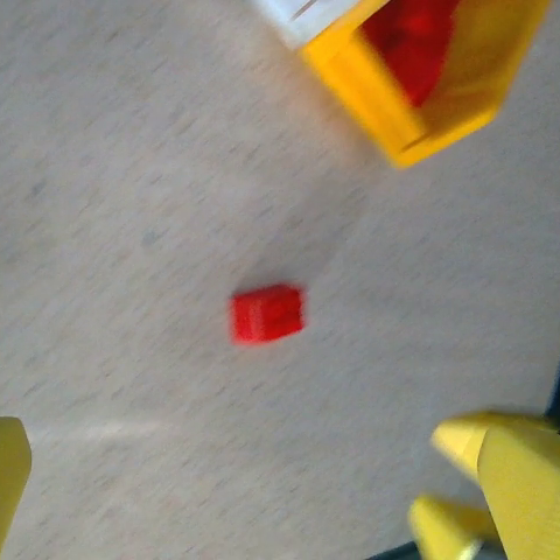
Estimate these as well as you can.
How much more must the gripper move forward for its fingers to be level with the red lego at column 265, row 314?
0.185m ahead.
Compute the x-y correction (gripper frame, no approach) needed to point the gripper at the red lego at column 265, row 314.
It's 0.008m to the right and 0.081m down.
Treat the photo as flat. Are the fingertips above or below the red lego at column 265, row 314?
The fingertips appear below the red lego at column 265, row 314 in the photo.
